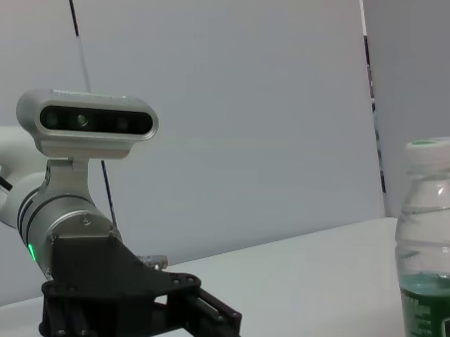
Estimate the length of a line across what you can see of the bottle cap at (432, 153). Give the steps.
True size ≈ 2.1 cm
Edges: (430, 139), (435, 171)
Size in the image = sqrt((435 - 430)^2 + (171 - 139)^2) = 32 px
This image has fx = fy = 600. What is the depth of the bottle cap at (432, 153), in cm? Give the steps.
Depth = focal length * true size / size in the image = 600 * 2.1 / 32 = 39.4 cm
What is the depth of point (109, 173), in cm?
85.3
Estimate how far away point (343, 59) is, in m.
0.876
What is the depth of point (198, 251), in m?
0.888
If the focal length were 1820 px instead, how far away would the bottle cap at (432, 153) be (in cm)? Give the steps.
Depth = focal length * true size / size in the image = 1820 * 2.1 / 32 = 119.4 cm
